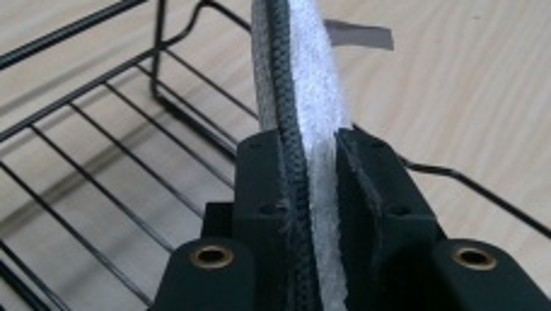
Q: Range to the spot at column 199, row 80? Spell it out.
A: Two hundred seventy-two millimetres.
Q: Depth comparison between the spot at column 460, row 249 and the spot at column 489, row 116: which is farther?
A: The spot at column 489, row 116.
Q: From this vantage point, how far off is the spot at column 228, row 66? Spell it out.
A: Two hundred eighty-five millimetres.
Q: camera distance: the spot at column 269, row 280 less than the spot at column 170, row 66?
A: Yes.
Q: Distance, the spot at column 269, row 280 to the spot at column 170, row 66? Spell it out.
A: Two hundred eleven millimetres.
